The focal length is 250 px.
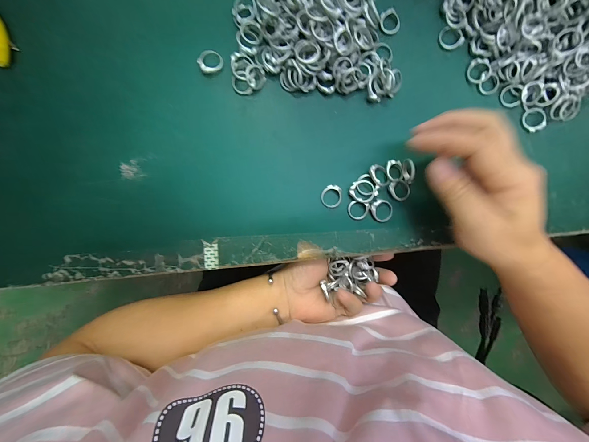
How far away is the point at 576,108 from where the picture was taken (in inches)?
9.72

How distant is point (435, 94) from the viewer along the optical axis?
0.250 meters

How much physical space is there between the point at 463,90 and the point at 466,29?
0.178 feet

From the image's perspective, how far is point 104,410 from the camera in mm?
134

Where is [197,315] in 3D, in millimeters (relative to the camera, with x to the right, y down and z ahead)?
(-93, 91, 239)

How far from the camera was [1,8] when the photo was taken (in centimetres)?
21.3

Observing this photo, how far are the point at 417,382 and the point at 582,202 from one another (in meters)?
0.262

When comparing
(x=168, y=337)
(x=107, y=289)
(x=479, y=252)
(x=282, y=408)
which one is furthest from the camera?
(x=107, y=289)

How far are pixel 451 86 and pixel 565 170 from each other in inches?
5.84

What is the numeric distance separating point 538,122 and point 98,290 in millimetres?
1245

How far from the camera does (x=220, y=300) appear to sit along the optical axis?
0.246m

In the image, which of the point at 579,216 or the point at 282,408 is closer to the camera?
the point at 282,408

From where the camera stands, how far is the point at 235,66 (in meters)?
0.228

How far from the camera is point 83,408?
0.129 meters

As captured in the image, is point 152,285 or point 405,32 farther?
point 152,285

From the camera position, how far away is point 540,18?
221mm

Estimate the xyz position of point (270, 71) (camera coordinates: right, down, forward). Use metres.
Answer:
(-0.023, -0.136, 0.228)

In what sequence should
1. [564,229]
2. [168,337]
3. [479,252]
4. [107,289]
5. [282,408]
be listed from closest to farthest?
1. [282,408]
2. [479,252]
3. [168,337]
4. [564,229]
5. [107,289]

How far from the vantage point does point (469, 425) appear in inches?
6.22

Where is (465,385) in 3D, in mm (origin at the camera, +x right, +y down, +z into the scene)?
(123, 118, 179)

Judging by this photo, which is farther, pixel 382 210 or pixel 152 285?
pixel 152 285

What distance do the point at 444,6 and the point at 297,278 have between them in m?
0.300

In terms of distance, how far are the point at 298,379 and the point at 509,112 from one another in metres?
0.313
